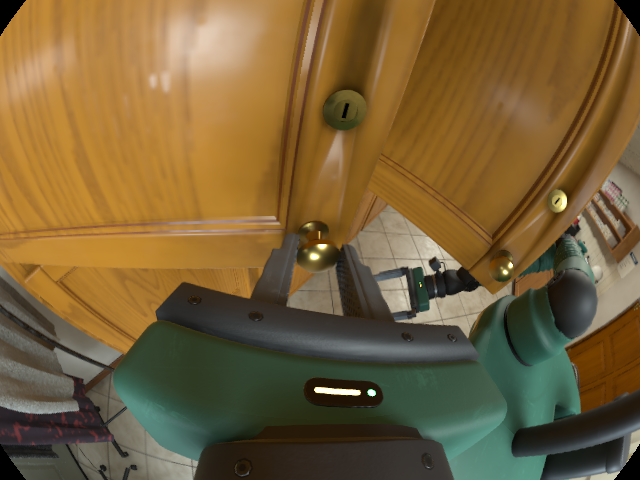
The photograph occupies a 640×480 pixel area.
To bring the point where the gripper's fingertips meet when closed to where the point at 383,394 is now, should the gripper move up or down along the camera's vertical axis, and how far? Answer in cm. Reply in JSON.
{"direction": "down", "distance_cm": 2.7}

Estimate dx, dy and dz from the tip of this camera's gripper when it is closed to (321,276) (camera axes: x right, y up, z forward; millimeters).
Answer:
(14, -293, 1701)

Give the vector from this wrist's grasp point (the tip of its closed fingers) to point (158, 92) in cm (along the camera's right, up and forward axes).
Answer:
(-8.7, 9.1, -10.1)

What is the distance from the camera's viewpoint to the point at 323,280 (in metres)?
1.865

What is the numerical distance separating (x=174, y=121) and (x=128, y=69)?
0.150ft

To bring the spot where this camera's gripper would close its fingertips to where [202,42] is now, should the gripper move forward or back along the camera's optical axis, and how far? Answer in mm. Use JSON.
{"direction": "back", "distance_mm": 113}

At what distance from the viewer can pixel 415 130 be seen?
24.8cm

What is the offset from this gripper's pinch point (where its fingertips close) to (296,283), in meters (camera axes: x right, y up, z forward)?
(-0.156, -0.282, 1.326)

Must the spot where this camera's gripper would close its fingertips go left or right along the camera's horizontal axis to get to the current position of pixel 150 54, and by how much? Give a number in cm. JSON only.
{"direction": "left", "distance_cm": 8.6}

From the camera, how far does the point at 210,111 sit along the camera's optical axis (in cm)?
10.4

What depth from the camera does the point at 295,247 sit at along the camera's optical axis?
153 millimetres

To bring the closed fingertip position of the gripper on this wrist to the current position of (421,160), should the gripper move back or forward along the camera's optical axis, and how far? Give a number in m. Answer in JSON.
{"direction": "forward", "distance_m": 0.078}

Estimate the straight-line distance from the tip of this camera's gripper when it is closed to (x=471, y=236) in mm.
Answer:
206

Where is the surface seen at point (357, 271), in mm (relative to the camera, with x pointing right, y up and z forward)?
(23, -19, 137)

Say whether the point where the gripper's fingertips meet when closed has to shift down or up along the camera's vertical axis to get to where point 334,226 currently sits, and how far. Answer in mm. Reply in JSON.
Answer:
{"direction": "up", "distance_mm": 22}

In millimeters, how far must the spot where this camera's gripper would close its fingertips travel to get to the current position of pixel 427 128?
204

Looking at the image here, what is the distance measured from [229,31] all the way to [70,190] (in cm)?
17.4

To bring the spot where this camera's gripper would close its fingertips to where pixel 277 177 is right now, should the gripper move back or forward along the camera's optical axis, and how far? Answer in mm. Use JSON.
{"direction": "back", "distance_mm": 35}

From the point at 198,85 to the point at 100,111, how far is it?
70 millimetres

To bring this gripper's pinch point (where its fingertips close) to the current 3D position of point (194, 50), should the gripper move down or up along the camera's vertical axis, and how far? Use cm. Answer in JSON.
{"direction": "up", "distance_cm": 10.6}
